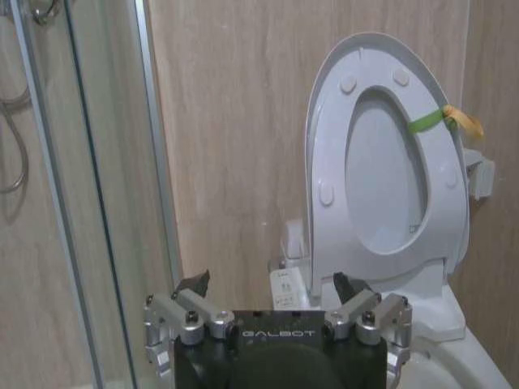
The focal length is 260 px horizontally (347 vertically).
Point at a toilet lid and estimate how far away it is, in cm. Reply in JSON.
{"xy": [388, 198], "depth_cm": 68.8}
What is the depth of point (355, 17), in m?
0.875
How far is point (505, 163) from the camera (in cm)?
81.9
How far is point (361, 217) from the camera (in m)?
0.688
